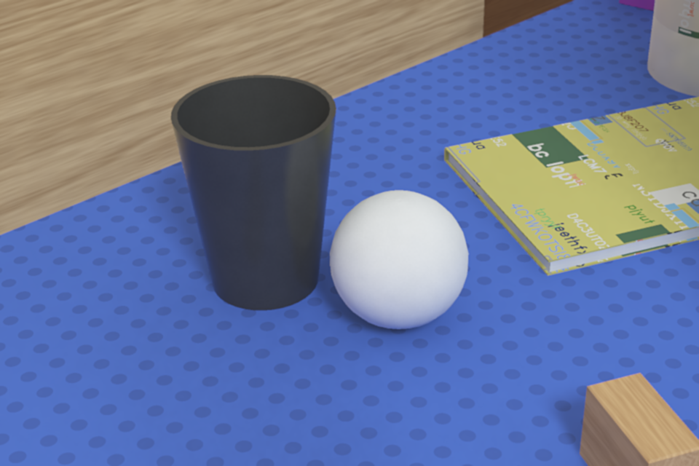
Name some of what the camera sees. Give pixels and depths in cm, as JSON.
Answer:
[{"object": "ball", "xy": [399, 259], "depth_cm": 55.7}]

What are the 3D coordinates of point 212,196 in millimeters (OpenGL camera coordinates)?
(-65, 17, -575)

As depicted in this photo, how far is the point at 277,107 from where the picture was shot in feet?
2.04

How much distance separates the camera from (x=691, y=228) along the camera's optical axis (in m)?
0.65

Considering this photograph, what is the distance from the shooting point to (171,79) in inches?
41.64

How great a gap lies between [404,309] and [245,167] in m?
0.10

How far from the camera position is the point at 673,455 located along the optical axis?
0.47m

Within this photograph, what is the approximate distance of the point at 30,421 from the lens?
54.7 centimetres

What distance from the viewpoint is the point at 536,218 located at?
0.67m

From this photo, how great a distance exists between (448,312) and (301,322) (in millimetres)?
73

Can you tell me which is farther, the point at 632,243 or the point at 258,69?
the point at 258,69

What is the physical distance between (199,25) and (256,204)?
0.52 metres

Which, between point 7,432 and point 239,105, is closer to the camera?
point 7,432

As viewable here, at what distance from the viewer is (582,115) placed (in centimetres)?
78.5

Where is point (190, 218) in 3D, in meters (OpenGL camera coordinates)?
(-0.090, 0.008, -0.690)

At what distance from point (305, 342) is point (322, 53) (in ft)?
2.02

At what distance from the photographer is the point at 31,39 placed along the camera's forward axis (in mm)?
950

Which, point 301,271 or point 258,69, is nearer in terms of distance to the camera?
point 301,271
